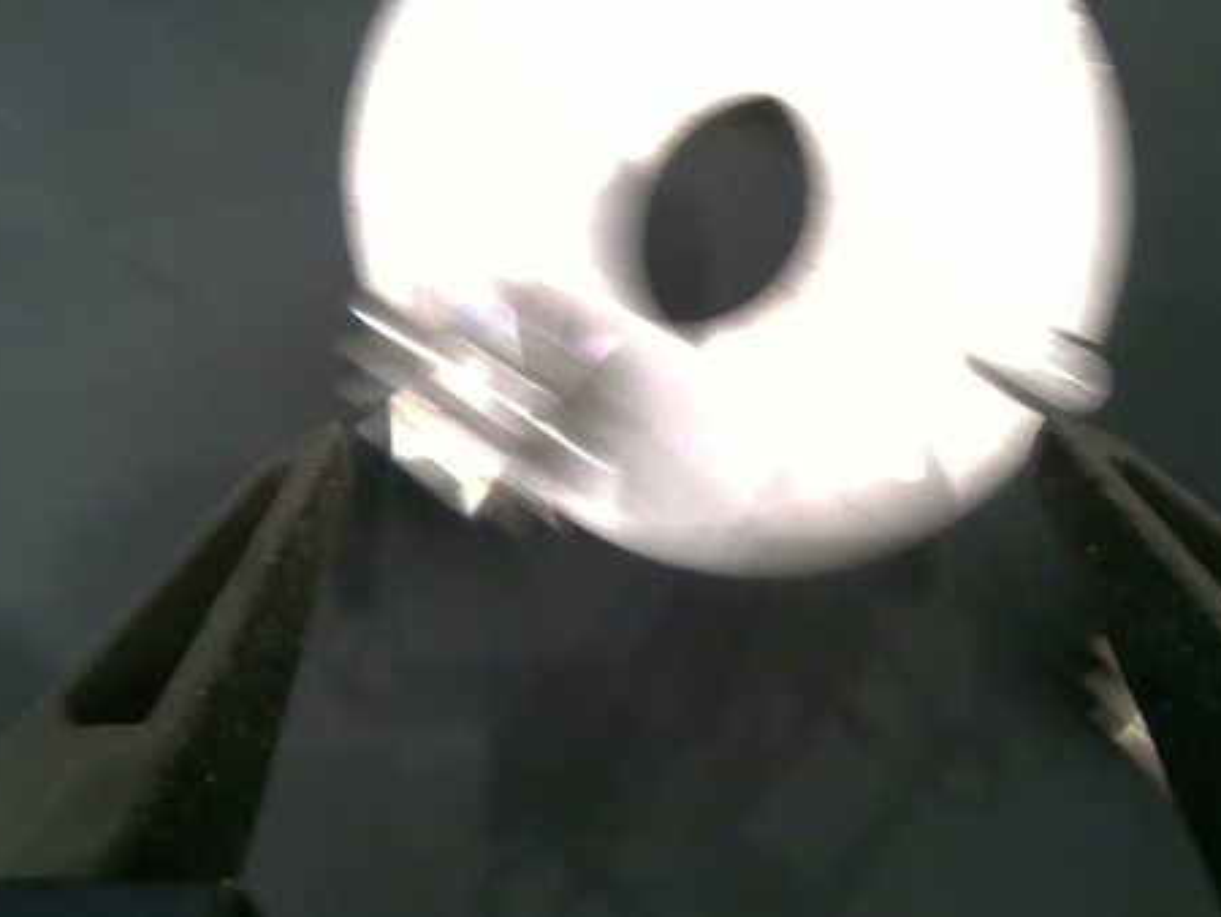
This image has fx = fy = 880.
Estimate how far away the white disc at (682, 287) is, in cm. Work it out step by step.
True span ≈ 15.7 cm
Opposite edges: (367, 287), (1116, 287)
Span in the image = 1116 - 367 = 749 px
Depth = focal length × true span / span in the image = 880 × 15.7 / 749 = 18.4 cm
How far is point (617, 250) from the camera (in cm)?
18.1
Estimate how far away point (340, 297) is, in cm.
18.5
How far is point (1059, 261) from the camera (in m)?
0.176
